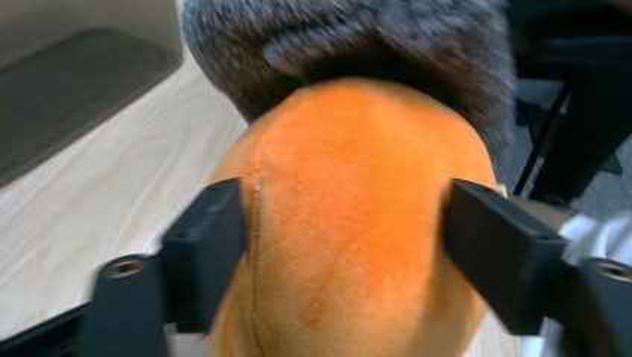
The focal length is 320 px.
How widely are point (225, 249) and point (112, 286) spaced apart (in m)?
0.024

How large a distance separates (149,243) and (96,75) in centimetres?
17.8

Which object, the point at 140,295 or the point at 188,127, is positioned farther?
the point at 188,127

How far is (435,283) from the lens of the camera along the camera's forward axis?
8.6 centimetres

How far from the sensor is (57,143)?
220 millimetres

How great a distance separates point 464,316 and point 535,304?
2.8 centimetres

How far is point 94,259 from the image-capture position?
174 mm

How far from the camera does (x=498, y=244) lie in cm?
7.2

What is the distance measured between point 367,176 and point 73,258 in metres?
0.175

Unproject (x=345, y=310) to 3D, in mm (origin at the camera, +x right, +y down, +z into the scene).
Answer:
(8, 32, 79)

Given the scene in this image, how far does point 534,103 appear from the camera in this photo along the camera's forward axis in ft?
4.472

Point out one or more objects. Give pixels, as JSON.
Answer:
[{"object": "grey fur", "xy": [343, 45]}]

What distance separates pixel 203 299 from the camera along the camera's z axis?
63 millimetres

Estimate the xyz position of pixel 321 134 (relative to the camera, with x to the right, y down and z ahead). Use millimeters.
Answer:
(2, -12, 90)

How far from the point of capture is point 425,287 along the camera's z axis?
85 millimetres

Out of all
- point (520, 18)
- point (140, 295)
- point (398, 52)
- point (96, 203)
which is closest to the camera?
point (140, 295)

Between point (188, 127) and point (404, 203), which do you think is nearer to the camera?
point (404, 203)

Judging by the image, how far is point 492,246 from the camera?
2.91 inches
